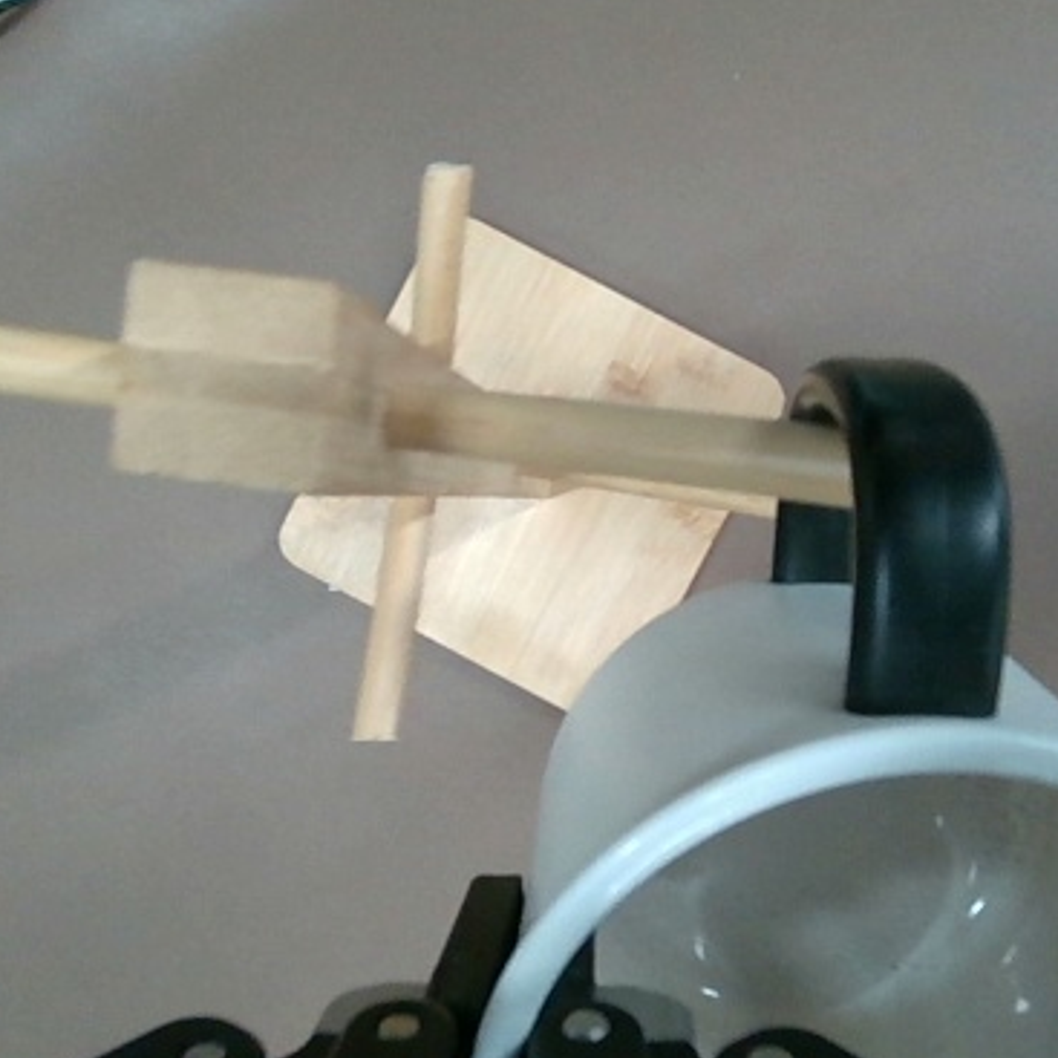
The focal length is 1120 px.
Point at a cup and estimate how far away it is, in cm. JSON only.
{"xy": [958, 1010], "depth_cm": 19.1}
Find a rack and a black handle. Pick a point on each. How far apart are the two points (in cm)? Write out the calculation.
Rack: pixel (526, 459), depth ≈ 15.7 cm
Black handle: pixel (918, 534), depth ≈ 11.6 cm
Difference in the image plane ≈ 4.5 cm
Depth difference = 15.7 − 11.6 = 4.1 cm
Distance = √(difference in the image plane² + depth difference²) = √(4.5² + 4.1²) = 6.1 cm
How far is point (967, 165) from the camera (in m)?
0.457
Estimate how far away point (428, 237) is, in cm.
23.9
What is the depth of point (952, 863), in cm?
19.7
